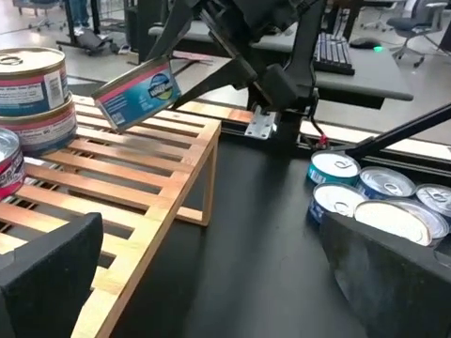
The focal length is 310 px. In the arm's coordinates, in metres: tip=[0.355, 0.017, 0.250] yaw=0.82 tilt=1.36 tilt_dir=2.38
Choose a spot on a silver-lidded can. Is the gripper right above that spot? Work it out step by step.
Silver-lidded can: at (378, 214)
Spot straight below the gripper: below the picture
Offset right in the picture ≈ 0.246 m
Offset up in the picture ≈ 0.219 m
Picture right, in the arm's axes = (cos(yaw), sin(yaw)) = (cos(0.82), sin(0.82)) = (0.682, 0.731)
Picture up, in the arm's axes = (-sin(yaw), cos(yaw)) = (-0.731, 0.682)
Move = offset right * picture right + offset up * picture up = 0.246 * (0.682, 0.731) + 0.219 * (-0.731, 0.682) = (0.008, 0.329) m
Target = tip + move = (0.355, 0.017) + (0.008, 0.329) = (0.363, 0.346) m
Distance to move = sqrt(0.008^2 + 0.329^2) = 0.329 m
Lined up (within 0.02 m)? 0.329 >= 0.02, so no
